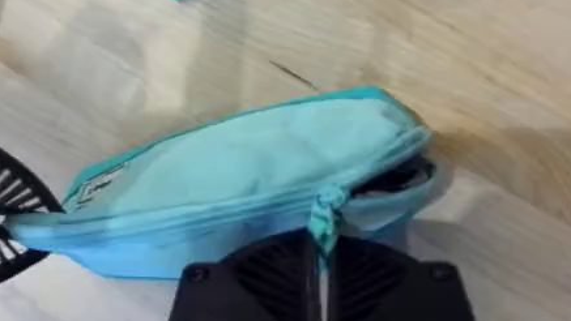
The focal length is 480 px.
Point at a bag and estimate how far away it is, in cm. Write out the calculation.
Location: (312, 163)
Edge pixels: (15, 238), (419, 153)
Size in the image = √((419 − 15)² + (238 − 153)²) = 413 px
Physical size ≈ 19.3 cm
Depth = focal length × physical size ÷ size in the image = 480 × 19.3 ÷ 413 = 22.4 cm
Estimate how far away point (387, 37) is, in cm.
26.8
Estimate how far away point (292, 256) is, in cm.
16.1
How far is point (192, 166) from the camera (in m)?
0.222
